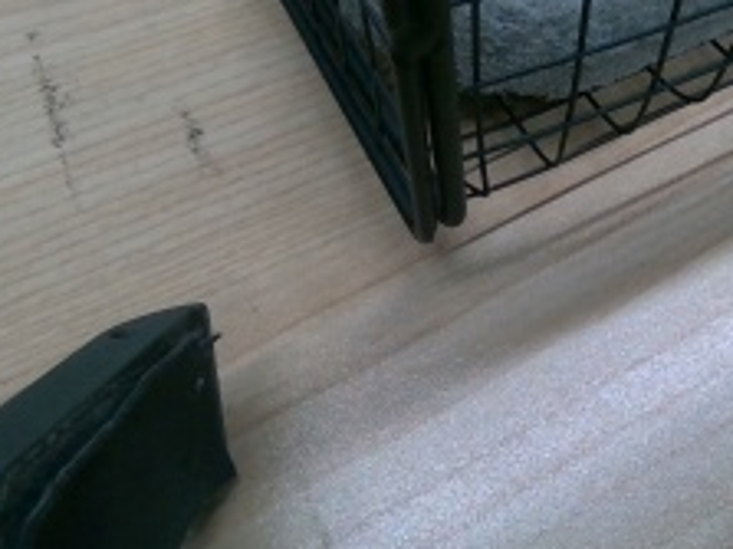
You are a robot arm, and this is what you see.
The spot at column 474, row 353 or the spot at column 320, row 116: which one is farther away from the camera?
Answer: The spot at column 320, row 116
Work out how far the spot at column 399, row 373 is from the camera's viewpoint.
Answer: Roughly 10.4 cm
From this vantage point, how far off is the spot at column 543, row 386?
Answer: Roughly 10.0 cm
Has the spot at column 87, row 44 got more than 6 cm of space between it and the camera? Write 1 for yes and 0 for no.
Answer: 1
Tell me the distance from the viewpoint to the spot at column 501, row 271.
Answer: Roughly 10.9 cm
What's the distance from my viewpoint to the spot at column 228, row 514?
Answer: Roughly 9.9 cm
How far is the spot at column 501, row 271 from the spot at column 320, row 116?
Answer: Roughly 4.4 cm
